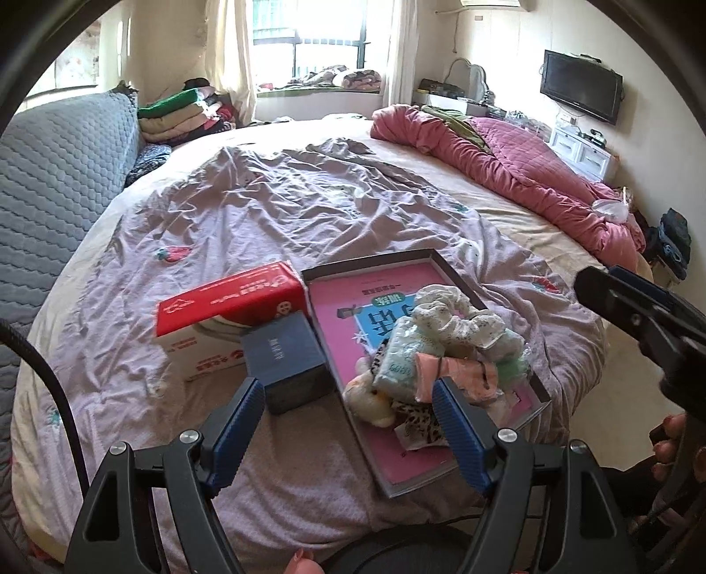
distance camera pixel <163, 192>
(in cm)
Somewhere near 56 cm.
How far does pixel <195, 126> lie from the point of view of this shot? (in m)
I'd estimate 1.24 m.
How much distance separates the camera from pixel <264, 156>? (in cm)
Depth: 76 cm.
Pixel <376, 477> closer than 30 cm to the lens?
Yes.
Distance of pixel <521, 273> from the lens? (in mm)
The camera is 450 mm from pixel <521, 273>.
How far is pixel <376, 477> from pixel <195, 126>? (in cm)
About 198 cm apart.
